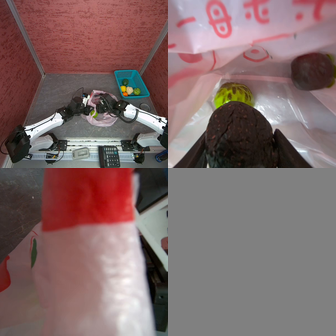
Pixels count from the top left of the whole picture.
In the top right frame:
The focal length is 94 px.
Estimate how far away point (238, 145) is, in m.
0.061
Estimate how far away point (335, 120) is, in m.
0.170
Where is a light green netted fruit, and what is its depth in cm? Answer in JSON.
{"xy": [233, 94], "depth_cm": 15.6}
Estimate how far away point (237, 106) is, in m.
0.078
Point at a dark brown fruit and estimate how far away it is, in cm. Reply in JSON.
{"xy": [239, 127], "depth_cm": 6.6}
